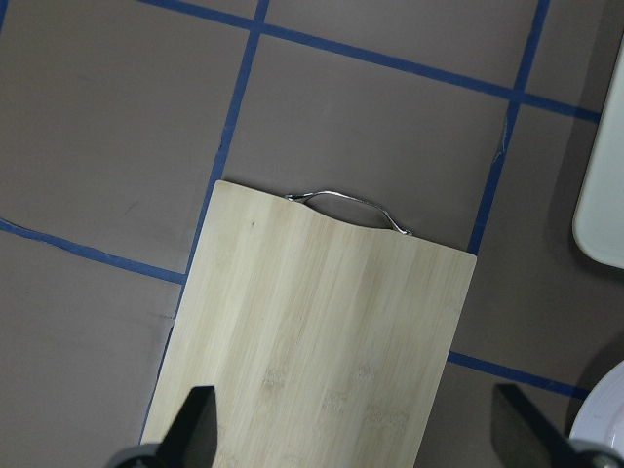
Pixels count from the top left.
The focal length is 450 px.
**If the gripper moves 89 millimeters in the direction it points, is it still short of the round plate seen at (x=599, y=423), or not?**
yes

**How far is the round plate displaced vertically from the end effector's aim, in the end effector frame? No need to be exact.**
down by 128 millimeters

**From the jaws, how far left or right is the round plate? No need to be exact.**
right by 232 millimeters

